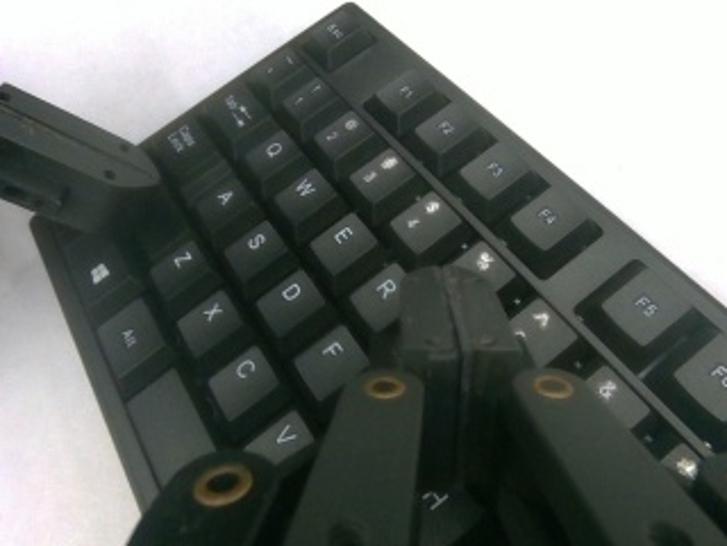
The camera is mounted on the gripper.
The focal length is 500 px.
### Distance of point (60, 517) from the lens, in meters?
0.132 meters

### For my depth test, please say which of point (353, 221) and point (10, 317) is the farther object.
point (10, 317)

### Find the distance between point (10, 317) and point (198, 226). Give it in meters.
0.074 meters

